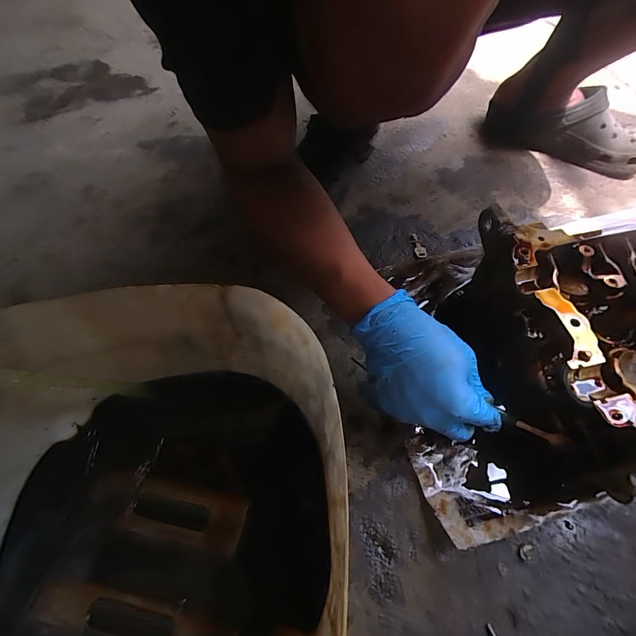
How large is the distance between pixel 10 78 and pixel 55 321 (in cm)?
78.4

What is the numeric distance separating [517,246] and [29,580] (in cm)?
50.1

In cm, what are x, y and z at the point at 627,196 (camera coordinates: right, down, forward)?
(48.1, -18.9, 51.3)

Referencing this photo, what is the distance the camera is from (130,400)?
0.339 meters

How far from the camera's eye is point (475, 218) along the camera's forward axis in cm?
50.0

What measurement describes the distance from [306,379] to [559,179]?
54.4cm

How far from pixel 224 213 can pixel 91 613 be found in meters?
0.478

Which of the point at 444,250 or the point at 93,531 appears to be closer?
the point at 93,531

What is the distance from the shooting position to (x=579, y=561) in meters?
0.288

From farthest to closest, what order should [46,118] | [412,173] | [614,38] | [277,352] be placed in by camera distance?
[46,118]
[412,173]
[614,38]
[277,352]

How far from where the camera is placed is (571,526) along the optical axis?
0.985 feet

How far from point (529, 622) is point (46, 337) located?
443 mm

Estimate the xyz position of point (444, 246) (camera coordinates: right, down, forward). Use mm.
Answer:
(179, -102, 468)

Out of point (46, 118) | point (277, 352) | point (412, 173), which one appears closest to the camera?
point (277, 352)

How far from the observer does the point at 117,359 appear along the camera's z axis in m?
0.298

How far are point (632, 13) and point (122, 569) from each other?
2.333ft

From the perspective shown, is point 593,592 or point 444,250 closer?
point 593,592

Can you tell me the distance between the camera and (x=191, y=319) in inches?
10.51

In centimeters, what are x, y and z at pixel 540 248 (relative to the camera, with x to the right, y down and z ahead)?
(21.3, -6.7, 31.8)

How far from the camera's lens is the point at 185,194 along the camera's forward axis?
0.534m

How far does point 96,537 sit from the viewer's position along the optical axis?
27.8cm

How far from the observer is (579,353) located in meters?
0.261

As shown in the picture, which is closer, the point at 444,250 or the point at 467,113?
the point at 444,250
